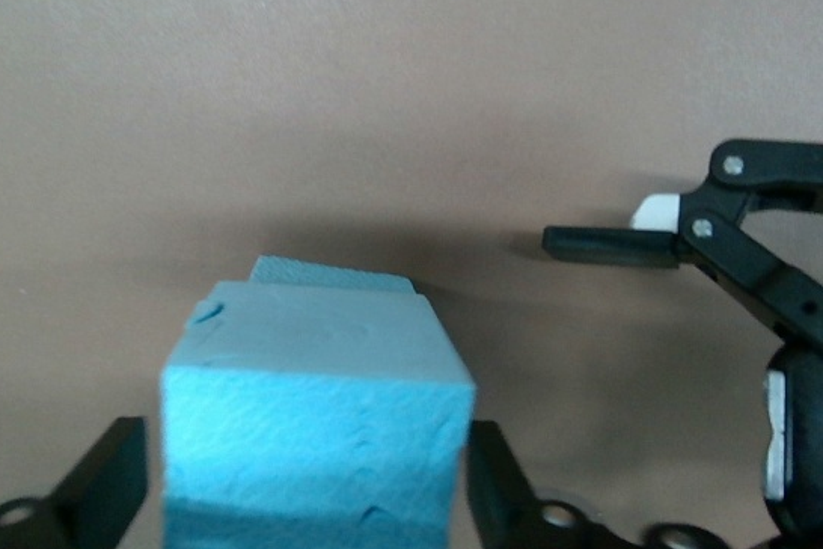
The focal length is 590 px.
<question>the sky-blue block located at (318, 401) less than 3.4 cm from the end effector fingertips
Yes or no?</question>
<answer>No</answer>
